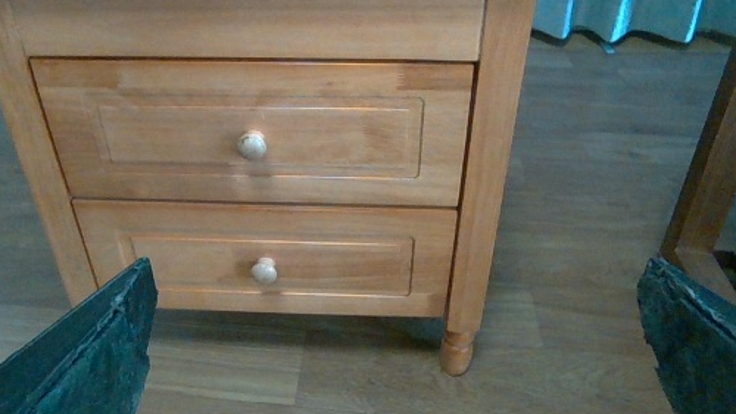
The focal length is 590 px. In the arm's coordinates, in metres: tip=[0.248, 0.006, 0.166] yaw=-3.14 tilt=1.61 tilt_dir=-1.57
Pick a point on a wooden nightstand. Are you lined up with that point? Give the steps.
Wooden nightstand: at (256, 75)
Where the gripper would land if lowered straight down: below the picture
Gap right in the picture ≈ -0.079 m
Gap up in the picture ≈ 0.372 m
Picture right, in the arm's axes = (cos(yaw), sin(yaw)) = (cos(-3.14), sin(-3.14)) = (-1.000, -0.002)
Picture up, in the arm's axes = (-sin(yaw), cos(yaw)) = (0.002, -1.000)
Move = gap right × picture right + gap up × picture up = -0.079 × (-1.000, -0.002) + 0.372 × (0.002, -1.000) = (0.080, -0.372) m
Target = tip + move = (0.248, 0.006) + (0.080, -0.372) = (0.328, -0.366) m
Length of the move = √(0.080² + (-0.372)²) = 0.381 m
Lined up (within 0.02 m)? 0.381 ≥ 0.02, so no
